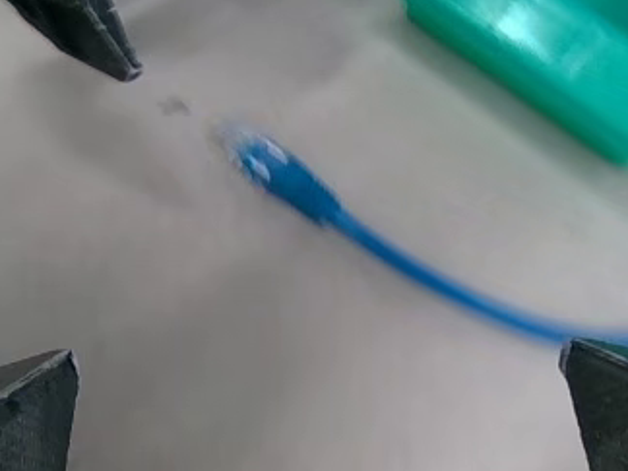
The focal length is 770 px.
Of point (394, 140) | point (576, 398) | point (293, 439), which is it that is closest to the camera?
point (576, 398)

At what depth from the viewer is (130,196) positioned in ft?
0.66

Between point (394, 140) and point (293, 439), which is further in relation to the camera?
point (394, 140)

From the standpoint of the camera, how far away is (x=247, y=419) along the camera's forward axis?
172 millimetres

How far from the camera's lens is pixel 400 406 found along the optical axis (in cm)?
18.5

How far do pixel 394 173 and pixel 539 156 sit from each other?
51 millimetres

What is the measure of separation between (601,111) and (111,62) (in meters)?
0.15

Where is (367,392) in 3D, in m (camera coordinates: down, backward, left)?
(0.038, -0.185, -0.013)

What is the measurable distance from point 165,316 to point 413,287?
0.220ft

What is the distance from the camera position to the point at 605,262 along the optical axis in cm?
22.8

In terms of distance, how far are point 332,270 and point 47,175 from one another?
0.08m

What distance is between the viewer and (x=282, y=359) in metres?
0.18

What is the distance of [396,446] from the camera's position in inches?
7.02

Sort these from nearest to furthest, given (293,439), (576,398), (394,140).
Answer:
(576,398) → (293,439) → (394,140)

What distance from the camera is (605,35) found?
0.794ft

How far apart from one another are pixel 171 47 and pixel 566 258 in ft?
0.44

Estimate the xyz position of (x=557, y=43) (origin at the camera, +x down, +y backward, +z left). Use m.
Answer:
(-0.059, -0.245, -0.074)

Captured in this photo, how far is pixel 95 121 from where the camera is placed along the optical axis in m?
0.21

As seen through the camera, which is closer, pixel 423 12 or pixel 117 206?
pixel 117 206

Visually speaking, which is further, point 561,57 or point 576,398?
point 561,57

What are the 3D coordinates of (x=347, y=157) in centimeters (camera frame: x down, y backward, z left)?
(-2.2, -22.9, -1.0)

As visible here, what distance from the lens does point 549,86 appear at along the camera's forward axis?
248 millimetres

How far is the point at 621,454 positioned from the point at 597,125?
175mm
